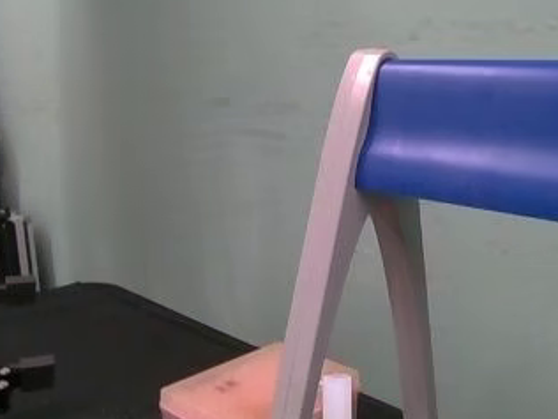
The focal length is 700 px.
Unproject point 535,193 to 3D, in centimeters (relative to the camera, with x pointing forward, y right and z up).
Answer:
(29.0, 10.8, 0.7)

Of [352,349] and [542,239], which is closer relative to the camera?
[542,239]

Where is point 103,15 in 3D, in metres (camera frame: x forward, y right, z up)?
(1.313, -0.328, 0.364)

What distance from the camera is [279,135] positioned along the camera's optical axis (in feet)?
3.267

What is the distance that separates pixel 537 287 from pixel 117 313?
1.480ft

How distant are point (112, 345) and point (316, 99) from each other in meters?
0.431

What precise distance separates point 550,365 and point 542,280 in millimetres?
92

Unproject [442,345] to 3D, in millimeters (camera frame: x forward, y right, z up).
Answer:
(833, 197, -164)

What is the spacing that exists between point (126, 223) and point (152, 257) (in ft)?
0.331

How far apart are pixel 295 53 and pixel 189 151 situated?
1.014 feet

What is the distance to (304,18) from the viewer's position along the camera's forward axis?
920 millimetres

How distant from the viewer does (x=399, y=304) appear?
0.423 meters

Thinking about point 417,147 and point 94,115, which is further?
point 94,115

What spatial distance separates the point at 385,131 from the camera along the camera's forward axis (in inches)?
13.77

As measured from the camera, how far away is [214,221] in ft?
3.790

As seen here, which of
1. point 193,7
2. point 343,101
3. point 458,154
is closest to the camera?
point 458,154

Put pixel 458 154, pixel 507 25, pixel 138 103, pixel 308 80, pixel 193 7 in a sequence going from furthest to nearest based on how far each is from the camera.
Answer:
pixel 138 103, pixel 193 7, pixel 308 80, pixel 507 25, pixel 458 154

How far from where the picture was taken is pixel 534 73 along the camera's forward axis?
298mm

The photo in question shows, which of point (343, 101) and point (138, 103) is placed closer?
point (343, 101)

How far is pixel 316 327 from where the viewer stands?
353 mm

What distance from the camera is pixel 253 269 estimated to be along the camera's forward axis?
109.6 centimetres

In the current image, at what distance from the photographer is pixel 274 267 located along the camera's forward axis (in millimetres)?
1052
